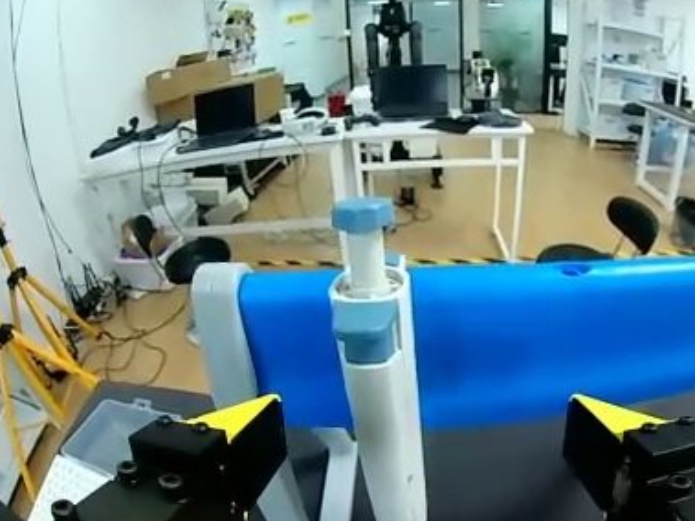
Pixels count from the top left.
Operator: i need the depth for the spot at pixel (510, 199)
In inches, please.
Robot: It's roughly 100.5 inches from the lens.
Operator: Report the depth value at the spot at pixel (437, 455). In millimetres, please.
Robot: 339 millimetres.
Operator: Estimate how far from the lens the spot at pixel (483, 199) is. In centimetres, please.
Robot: 261.7 centimetres, roughly.
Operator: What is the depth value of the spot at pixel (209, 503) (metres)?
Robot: It's 0.069 metres away.
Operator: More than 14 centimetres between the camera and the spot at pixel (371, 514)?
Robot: yes
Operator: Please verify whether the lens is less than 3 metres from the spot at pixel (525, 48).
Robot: no
